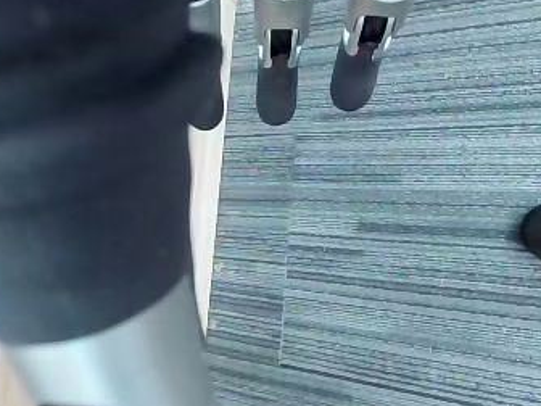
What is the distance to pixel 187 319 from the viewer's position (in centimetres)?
6.4

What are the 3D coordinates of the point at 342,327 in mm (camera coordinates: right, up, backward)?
(90, -160, -629)

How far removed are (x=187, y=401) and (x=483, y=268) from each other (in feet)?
1.87

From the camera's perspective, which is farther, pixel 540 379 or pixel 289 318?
pixel 289 318

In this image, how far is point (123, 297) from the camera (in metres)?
0.06

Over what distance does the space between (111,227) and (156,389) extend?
0.02 meters

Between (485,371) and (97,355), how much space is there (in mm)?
593

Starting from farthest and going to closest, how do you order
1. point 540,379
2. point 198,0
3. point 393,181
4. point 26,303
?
point 393,181
point 540,379
point 198,0
point 26,303

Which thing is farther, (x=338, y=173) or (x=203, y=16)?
(x=338, y=173)

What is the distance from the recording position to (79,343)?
0.05 m

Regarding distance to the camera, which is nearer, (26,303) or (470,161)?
(26,303)

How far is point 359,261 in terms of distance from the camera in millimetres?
630

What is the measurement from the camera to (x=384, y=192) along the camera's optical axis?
2.056 feet

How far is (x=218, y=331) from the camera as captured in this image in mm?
699

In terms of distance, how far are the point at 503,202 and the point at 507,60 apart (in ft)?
0.52

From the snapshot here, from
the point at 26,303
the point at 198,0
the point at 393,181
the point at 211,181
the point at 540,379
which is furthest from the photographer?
the point at 211,181

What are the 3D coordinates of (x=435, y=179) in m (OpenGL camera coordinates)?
(0.192, 0.027, -0.605)

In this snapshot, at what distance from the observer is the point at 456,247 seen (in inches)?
23.14

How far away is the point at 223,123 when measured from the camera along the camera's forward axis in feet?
2.39

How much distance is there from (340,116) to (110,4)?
2.071 ft

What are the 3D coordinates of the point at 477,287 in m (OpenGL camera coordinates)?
(0.230, -0.096, -0.575)

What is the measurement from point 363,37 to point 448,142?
0.48 meters

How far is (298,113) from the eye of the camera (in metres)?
0.68
